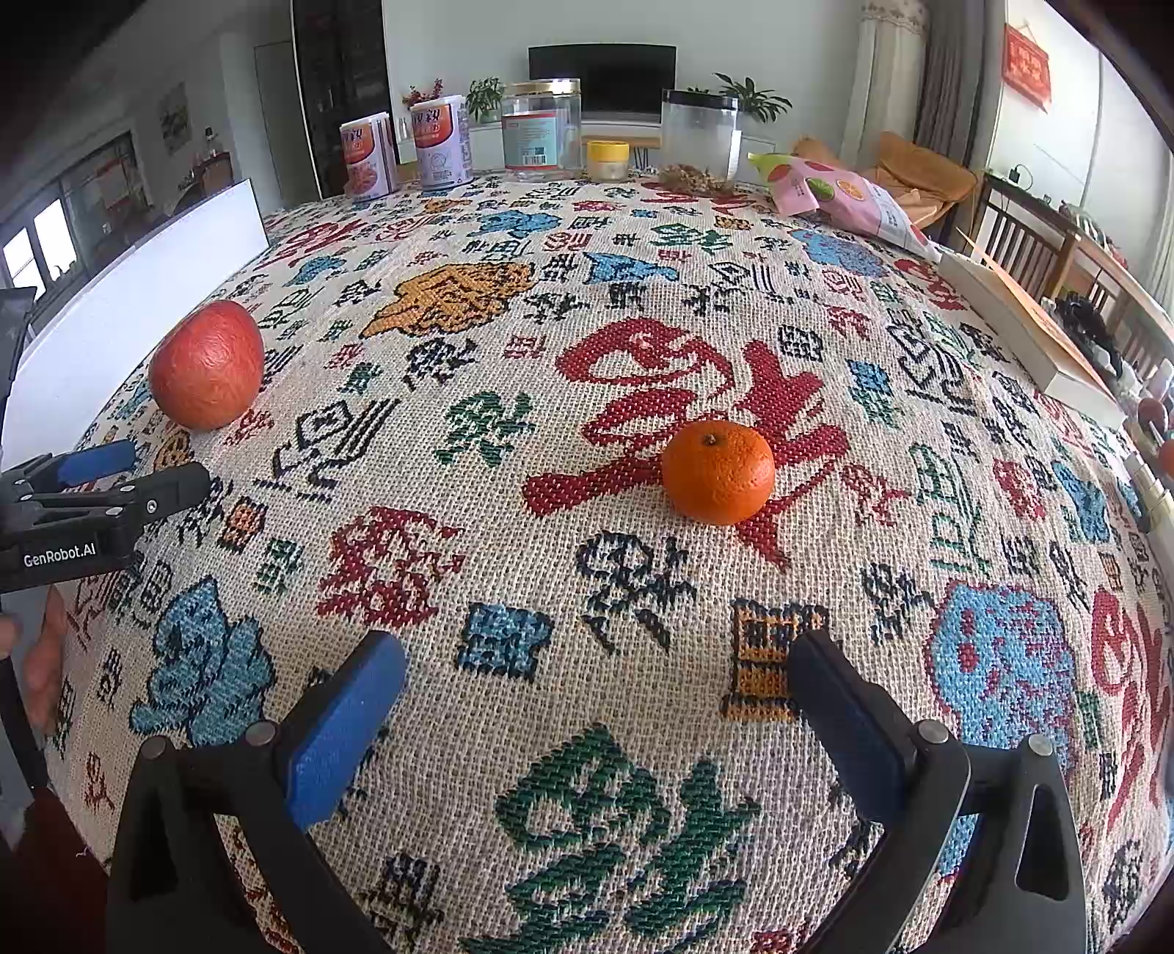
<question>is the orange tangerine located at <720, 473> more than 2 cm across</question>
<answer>Yes</answer>
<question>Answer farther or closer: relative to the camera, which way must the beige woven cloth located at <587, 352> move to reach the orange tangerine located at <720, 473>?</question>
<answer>Closer</answer>
